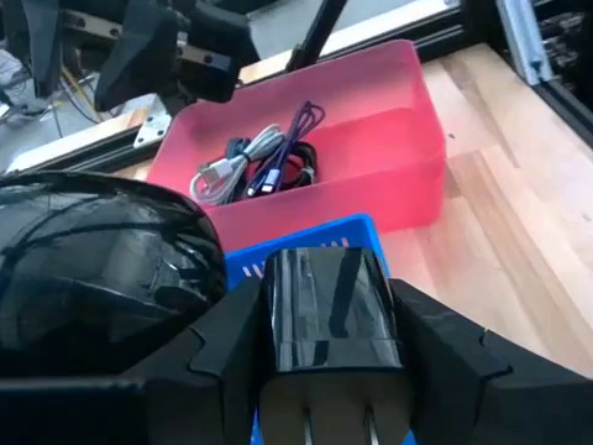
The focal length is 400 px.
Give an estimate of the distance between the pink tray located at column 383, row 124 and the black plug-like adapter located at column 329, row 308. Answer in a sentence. Going straight from the pink tray located at column 383, row 124 to the black plug-like adapter located at column 329, row 308 covers 351 mm.
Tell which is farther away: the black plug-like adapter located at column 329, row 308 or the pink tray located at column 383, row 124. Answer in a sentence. Of the black plug-like adapter located at column 329, row 308 and the pink tray located at column 383, row 124, the more distant from the viewpoint is the pink tray.
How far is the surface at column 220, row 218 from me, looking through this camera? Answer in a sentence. By my estimate, the surface at column 220, row 218 is 300 mm from the camera.
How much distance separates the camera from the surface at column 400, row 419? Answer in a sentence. Measured from the camera, the surface at column 400, row 419 is 77 mm away.
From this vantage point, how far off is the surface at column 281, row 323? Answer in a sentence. Seen from the camera, the surface at column 281, row 323 lies at a depth of 78 mm.
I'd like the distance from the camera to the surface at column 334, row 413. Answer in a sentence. Relative to the camera, the surface at column 334, row 413 sits at a depth of 75 mm.
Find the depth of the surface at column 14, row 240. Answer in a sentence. From the lens, the surface at column 14, row 240 is about 92 mm away.
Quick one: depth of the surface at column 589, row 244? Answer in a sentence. The distance from the camera to the surface at column 589, row 244 is 247 mm.
